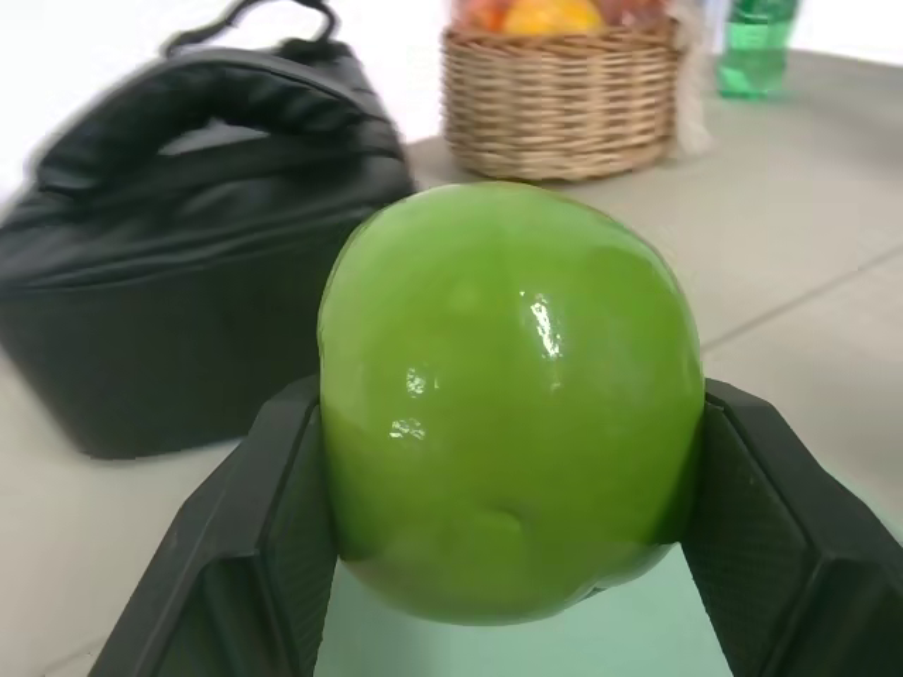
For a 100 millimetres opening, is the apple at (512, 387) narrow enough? yes
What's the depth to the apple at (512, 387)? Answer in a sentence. The apple at (512, 387) lies at roughly 69 millimetres from the camera.
